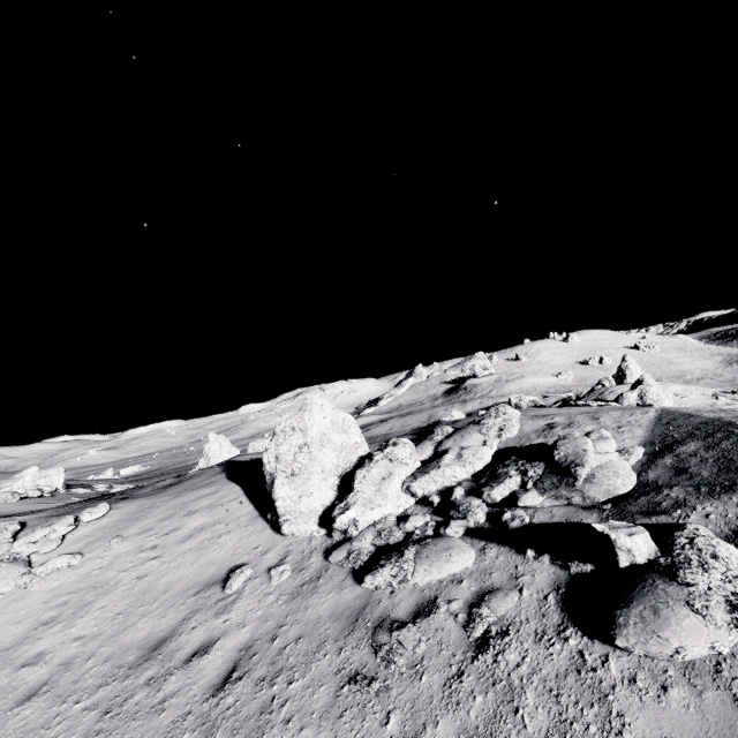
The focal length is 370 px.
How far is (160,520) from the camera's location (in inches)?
492

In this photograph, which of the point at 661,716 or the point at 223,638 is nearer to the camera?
the point at 661,716

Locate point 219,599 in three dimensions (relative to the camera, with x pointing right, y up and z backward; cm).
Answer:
(-318, -490, -786)

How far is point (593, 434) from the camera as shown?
796 centimetres

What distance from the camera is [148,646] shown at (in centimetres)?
713

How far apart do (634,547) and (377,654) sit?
12.4 ft

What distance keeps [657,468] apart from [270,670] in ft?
25.5

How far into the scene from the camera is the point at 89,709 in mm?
6102

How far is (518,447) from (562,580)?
4.85 meters

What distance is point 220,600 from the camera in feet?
25.6

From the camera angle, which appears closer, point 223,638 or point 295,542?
point 223,638

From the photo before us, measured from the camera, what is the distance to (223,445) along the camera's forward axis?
111 ft

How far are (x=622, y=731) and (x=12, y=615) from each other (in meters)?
13.1

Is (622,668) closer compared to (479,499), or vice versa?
(622,668)

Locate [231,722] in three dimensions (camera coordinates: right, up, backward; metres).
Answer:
(-1.91, -4.90, -5.12)

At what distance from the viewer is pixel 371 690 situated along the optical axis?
4770mm

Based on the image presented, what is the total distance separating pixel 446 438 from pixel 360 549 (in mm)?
4253

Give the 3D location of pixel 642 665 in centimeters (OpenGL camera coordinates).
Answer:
(294, -319, -396)

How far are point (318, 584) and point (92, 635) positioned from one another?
516 cm

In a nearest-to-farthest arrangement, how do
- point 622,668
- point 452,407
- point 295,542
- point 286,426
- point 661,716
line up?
point 661,716
point 622,668
point 295,542
point 286,426
point 452,407

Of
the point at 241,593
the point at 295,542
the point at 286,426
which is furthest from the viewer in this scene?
the point at 286,426

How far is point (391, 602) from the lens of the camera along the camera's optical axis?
610cm

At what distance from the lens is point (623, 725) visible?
11.7 ft
